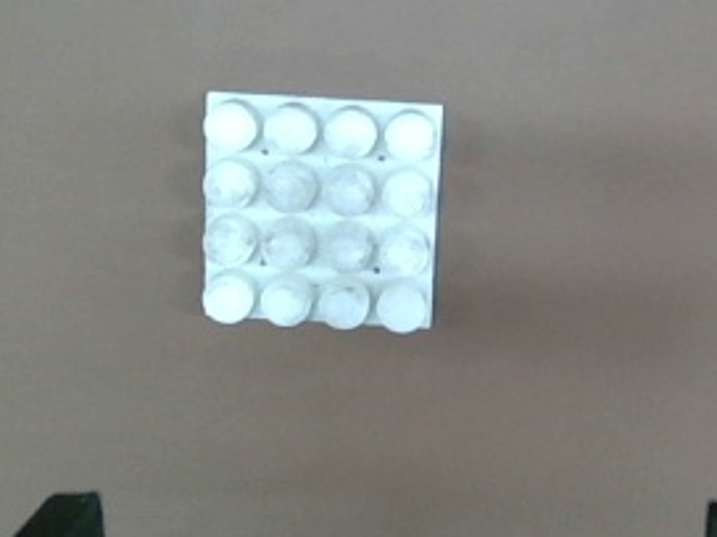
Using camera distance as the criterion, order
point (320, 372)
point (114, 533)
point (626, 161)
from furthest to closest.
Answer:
point (114, 533) > point (320, 372) > point (626, 161)

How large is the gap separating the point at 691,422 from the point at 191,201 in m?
0.311

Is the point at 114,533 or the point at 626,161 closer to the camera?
the point at 626,161

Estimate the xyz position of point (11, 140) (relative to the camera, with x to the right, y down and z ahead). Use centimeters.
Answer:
(-18.7, -7.1, 57.7)

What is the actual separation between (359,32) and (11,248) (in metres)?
0.230

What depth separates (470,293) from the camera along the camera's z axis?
0.576m

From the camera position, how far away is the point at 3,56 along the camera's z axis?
1.847ft

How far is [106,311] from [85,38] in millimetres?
154

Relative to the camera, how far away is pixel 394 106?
0.543 m

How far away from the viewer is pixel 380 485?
615 millimetres

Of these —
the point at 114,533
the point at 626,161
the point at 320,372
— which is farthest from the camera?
the point at 114,533

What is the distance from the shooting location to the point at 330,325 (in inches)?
22.87

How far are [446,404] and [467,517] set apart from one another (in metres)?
0.072

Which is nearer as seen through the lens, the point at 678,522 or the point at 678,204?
the point at 678,204

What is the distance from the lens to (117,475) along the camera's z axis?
0.630 m

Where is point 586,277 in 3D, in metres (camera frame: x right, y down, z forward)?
(0.128, 0.005, 0.565)

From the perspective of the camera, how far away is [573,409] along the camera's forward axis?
589 mm

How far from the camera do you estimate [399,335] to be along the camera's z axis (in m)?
0.587

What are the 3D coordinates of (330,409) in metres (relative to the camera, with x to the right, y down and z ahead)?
(-0.014, 0.080, 0.605)

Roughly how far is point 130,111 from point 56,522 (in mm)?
441

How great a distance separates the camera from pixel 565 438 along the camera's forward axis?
594 millimetres

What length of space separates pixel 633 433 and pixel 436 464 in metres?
0.116

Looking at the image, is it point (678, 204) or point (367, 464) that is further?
point (367, 464)
